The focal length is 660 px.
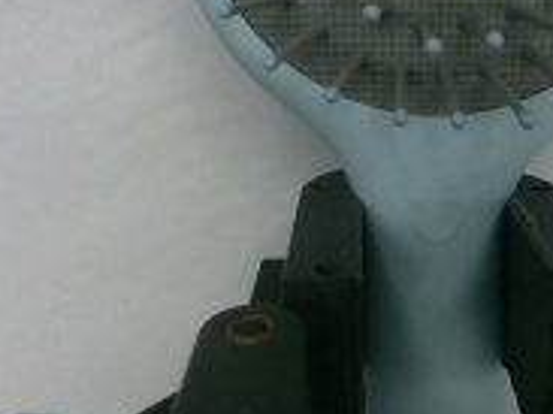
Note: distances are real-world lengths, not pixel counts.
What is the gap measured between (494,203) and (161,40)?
0.222 ft

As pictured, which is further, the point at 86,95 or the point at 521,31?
the point at 86,95

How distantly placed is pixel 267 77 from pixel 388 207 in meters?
0.02

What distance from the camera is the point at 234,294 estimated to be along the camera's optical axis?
125 mm

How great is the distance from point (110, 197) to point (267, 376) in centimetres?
7.1

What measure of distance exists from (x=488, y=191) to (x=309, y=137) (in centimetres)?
4.3

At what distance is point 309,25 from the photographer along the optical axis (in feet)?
0.27

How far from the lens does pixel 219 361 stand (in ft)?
0.22

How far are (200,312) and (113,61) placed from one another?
0.159ft

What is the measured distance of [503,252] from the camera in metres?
0.09

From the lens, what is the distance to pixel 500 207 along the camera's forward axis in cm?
8.6

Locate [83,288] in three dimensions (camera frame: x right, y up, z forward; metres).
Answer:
(-0.035, -0.015, 0.129)

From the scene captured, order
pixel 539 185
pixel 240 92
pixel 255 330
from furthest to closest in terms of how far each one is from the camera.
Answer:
pixel 240 92 > pixel 539 185 > pixel 255 330

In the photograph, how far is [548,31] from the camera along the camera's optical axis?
77mm

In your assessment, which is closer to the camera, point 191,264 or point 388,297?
point 388,297

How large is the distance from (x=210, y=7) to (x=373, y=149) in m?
0.03

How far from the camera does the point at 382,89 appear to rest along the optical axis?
8.2 centimetres

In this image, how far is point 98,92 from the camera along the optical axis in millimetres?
124

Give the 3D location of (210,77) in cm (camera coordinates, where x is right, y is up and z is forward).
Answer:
(-1.2, 2.3, 12.0)

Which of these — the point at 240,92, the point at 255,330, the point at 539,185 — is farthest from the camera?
the point at 240,92

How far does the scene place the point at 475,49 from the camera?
0.08 metres

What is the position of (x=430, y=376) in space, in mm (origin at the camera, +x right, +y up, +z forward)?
(21, -23, 89)

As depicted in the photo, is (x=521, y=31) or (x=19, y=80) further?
(x=19, y=80)
